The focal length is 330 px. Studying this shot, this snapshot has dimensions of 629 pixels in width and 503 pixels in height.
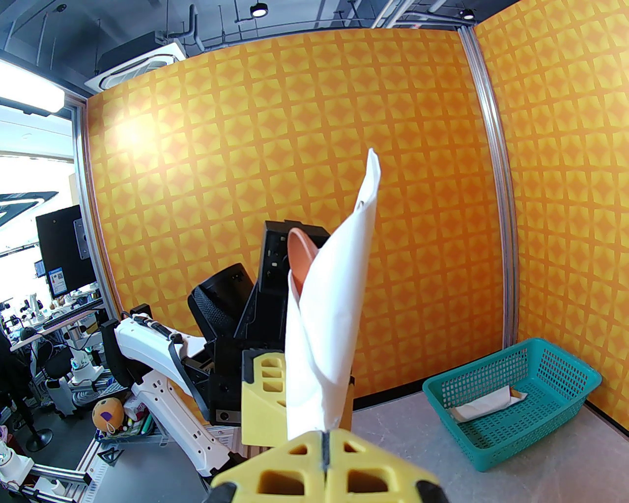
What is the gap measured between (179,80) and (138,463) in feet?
3.095

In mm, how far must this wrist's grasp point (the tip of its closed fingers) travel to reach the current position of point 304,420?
22

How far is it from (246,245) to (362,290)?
636 millimetres

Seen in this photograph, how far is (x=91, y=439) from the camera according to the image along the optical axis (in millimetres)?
1730

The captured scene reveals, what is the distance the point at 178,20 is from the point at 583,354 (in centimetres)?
347.2

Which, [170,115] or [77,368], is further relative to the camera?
[77,368]

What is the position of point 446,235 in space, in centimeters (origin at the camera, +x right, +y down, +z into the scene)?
(31.6, -9.0, 77.2)

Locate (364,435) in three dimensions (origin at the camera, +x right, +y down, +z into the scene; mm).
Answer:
(102, 368, 673)

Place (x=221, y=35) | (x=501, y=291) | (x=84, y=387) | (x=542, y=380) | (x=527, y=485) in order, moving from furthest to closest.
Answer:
(x=221, y=35), (x=84, y=387), (x=501, y=291), (x=542, y=380), (x=527, y=485)

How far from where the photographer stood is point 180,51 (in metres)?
1.936

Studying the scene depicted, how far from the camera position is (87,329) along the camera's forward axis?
771 mm

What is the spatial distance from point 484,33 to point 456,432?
0.921m

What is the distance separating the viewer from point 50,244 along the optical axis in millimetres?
630

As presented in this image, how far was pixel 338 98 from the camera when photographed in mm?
670

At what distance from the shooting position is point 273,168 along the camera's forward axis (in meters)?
0.690

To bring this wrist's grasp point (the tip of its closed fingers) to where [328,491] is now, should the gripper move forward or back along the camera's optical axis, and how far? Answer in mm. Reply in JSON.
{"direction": "back", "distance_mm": 31}

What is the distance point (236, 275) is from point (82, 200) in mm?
592

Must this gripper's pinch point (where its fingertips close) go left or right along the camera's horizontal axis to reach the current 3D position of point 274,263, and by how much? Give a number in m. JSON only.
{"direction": "left", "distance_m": 0.029}

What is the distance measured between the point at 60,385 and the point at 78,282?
2.110 meters

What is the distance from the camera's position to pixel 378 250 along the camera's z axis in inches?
29.93

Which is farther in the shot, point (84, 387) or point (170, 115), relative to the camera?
point (84, 387)

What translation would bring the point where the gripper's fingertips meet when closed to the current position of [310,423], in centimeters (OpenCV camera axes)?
(-0.5, 0.4, 1.7)

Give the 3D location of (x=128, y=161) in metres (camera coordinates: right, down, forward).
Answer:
(-0.439, -0.254, 0.626)

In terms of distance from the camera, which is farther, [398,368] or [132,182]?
[398,368]

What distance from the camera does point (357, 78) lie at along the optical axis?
662 mm

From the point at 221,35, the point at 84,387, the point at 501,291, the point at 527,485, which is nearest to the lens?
the point at 527,485

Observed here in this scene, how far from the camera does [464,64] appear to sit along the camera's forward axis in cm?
66.7
